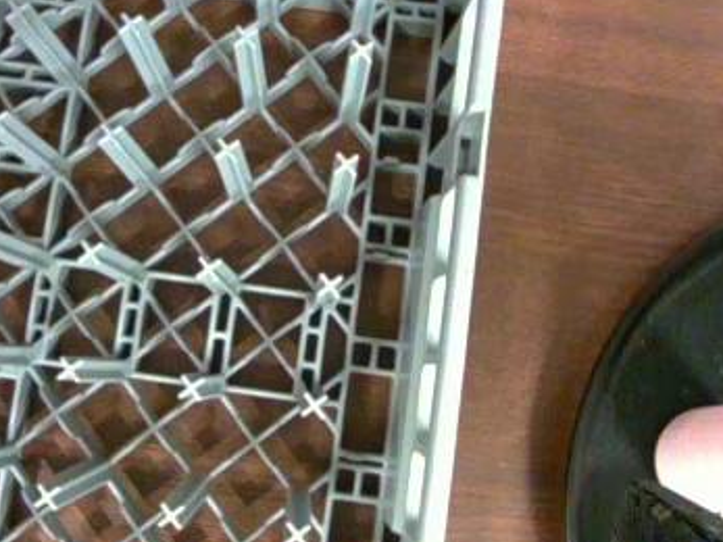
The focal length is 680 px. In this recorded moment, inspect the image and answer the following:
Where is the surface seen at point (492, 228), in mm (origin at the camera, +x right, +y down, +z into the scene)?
(74, -24, 399)

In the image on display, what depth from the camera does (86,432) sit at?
0.353 m

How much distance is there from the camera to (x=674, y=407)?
38.9 cm

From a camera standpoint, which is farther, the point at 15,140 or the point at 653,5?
the point at 653,5

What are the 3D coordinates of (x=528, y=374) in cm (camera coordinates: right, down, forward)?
(9.2, 5.8, 38.9)

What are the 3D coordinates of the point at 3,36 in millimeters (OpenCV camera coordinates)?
(-210, -138, 379)

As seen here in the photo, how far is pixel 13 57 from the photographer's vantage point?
0.375 m

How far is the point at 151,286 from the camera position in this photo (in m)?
0.364

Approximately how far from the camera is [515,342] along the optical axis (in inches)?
15.39

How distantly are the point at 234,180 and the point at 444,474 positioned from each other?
6.70 inches

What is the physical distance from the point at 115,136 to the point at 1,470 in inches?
7.40

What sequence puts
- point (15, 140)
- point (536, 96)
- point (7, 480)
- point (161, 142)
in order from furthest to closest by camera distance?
point (536, 96), point (161, 142), point (7, 480), point (15, 140)

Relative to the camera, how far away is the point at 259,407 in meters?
0.363

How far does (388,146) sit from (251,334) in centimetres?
13.0

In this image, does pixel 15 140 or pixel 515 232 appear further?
pixel 515 232

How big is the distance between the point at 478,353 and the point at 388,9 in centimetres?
20.3

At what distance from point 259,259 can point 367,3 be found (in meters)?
0.148

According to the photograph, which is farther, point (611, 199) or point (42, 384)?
point (611, 199)

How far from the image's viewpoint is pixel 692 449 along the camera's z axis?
34.2 centimetres

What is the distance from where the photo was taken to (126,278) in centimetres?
35.7

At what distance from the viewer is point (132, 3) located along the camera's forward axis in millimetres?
392

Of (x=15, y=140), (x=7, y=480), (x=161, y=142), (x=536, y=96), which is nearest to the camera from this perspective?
(x=15, y=140)

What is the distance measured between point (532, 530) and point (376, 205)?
7.79 inches
